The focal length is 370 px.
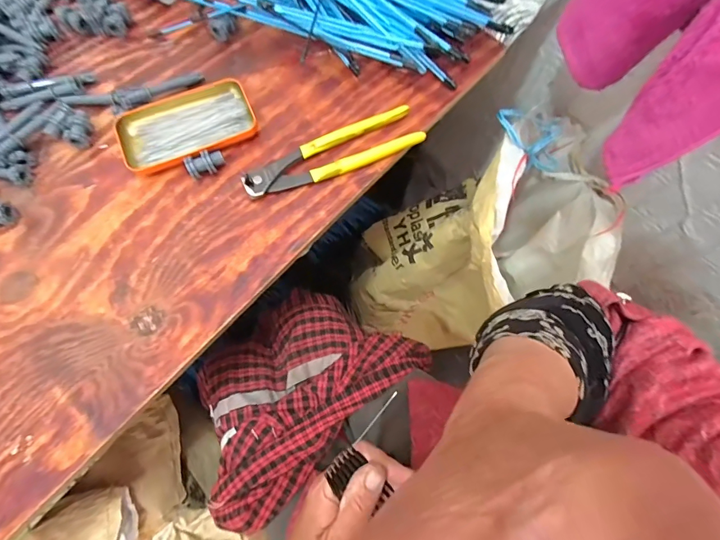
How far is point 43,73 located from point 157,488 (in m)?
0.65

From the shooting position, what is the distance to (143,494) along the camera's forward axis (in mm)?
630

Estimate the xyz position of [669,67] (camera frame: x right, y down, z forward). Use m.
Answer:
(0.274, -0.179, 0.330)

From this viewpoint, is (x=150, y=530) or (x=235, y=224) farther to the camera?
(x=150, y=530)

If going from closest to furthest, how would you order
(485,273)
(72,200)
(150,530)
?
(72,200)
(485,273)
(150,530)

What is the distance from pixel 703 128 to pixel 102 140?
24.31 inches

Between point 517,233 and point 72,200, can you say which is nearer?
point 72,200

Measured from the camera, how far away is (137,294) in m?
0.38

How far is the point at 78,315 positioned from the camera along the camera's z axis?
0.37 metres

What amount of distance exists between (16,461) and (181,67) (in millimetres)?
447

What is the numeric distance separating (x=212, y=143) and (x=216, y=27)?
164mm

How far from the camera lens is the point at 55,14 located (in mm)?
466

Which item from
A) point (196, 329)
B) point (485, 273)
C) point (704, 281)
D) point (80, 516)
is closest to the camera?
point (196, 329)

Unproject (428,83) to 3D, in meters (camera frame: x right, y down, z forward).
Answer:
(0.083, -0.226, 0.452)

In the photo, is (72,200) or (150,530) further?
(150,530)

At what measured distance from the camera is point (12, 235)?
15.43 inches

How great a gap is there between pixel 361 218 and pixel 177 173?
62.1 centimetres

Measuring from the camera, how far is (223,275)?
38.0cm

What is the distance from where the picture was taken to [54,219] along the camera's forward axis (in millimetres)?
397

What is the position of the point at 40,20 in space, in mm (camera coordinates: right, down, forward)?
(-396, -309, 462)

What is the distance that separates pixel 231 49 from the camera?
0.47 m

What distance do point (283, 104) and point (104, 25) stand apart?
249mm

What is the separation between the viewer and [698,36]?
11.87 inches
